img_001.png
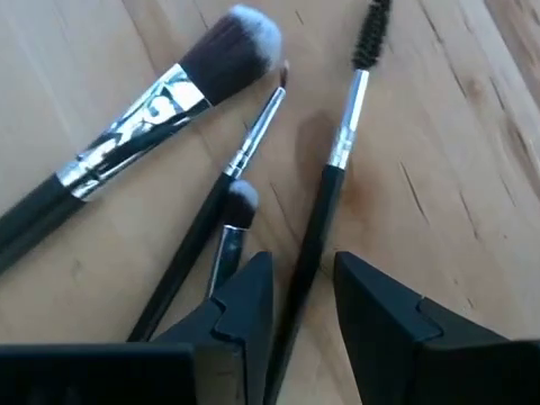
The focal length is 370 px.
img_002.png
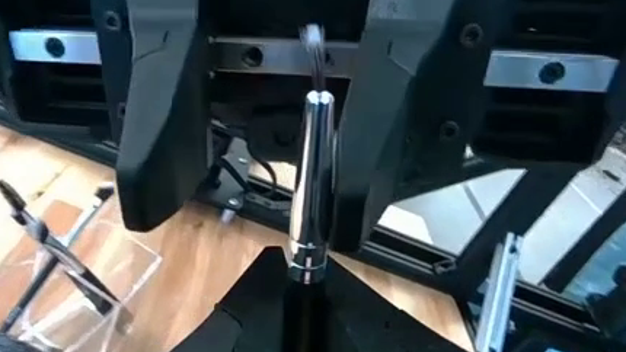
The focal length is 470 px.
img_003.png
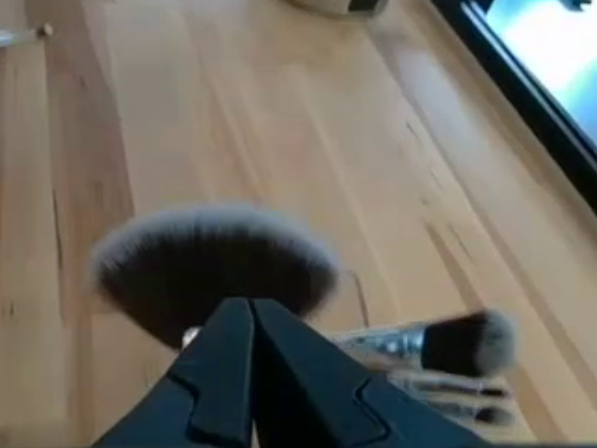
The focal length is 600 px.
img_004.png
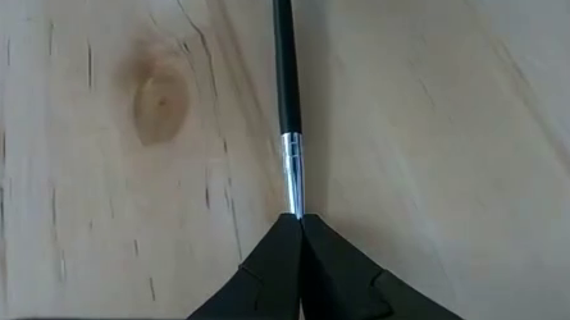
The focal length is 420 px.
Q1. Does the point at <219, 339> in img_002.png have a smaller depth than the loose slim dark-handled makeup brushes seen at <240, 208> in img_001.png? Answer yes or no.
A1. Yes

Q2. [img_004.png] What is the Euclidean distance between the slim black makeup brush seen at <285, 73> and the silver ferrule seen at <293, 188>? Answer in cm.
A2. Approx. 3.2 cm

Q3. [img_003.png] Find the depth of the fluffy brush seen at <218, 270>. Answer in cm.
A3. Approx. 17.1 cm

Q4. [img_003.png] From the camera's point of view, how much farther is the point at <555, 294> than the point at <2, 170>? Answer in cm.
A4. Approx. 7.3 cm

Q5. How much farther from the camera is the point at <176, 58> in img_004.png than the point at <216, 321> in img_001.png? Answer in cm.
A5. 5.6 cm

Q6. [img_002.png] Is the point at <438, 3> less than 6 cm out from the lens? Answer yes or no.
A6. No

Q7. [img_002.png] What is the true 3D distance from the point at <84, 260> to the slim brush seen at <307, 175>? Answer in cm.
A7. Approx. 37.2 cm

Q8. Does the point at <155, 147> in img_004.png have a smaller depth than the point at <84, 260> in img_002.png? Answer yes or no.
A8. Yes

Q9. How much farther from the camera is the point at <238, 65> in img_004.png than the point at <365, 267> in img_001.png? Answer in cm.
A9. 2.6 cm

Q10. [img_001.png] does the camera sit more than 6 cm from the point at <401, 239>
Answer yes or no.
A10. Yes

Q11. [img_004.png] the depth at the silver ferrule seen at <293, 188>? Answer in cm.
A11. Approx. 10.3 cm

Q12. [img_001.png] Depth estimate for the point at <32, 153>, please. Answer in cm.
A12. Approx. 11.1 cm

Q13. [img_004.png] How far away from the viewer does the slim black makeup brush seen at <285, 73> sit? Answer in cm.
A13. Approx. 11.3 cm

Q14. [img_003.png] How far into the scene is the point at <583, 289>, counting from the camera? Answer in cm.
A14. Approx. 39.8 cm

